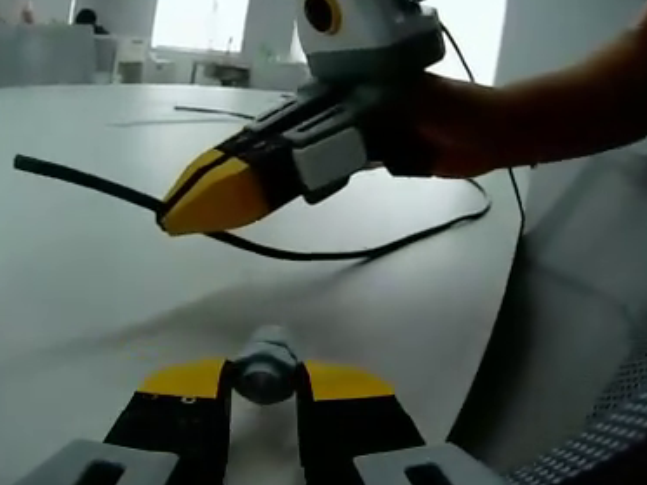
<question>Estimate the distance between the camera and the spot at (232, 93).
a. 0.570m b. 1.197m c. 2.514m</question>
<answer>b. 1.197m</answer>
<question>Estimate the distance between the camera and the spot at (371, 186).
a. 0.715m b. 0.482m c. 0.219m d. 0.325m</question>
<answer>b. 0.482m</answer>
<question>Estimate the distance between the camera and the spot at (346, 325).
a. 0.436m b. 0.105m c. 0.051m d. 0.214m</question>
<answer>d. 0.214m</answer>
